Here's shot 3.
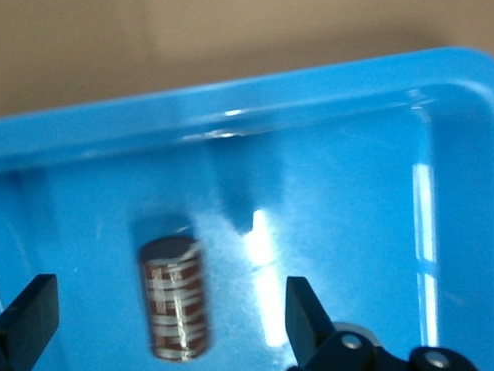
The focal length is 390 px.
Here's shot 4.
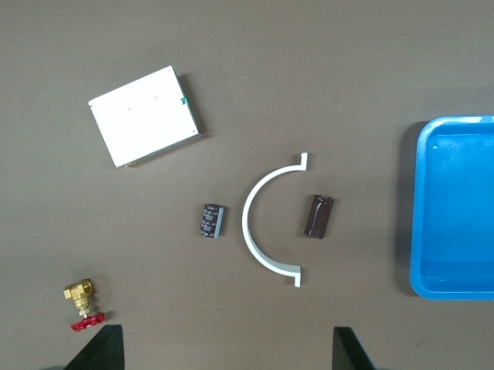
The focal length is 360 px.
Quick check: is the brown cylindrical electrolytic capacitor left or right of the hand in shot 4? right
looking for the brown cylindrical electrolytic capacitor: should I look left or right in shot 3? left
